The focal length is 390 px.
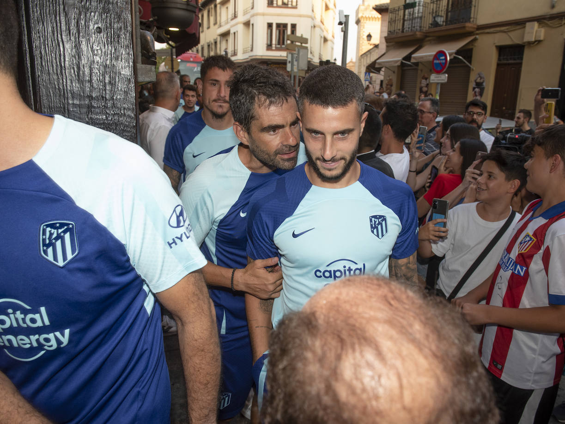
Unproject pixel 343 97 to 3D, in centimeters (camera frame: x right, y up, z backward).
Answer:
(33, 63, -215)

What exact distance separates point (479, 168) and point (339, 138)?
2.16 meters

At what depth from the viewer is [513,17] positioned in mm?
16045

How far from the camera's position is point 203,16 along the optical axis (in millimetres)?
56498

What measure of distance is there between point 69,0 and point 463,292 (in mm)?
3185

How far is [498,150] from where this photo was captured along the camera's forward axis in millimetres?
3280

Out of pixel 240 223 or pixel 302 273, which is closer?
pixel 302 273

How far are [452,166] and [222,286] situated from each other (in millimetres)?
2964

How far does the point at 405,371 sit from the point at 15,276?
3.91ft

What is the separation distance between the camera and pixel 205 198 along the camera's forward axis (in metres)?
2.61

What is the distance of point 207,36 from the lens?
186 ft

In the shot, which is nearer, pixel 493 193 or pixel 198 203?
pixel 198 203

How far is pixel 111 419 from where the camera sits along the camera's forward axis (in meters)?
1.42

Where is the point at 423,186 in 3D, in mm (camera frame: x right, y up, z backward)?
(2073, 379, -5672)

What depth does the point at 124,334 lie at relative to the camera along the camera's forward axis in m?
1.42

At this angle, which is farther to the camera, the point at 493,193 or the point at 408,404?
the point at 493,193

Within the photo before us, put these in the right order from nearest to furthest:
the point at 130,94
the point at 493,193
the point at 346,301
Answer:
the point at 346,301 < the point at 130,94 < the point at 493,193

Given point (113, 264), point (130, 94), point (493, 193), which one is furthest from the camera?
point (493, 193)

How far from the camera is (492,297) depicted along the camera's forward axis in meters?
2.68

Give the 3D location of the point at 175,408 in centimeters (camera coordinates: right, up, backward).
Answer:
(-93, -170, -341)

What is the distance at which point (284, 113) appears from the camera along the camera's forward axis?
268cm

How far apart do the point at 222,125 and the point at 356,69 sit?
46.6 meters

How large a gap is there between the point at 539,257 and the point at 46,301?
2.54m
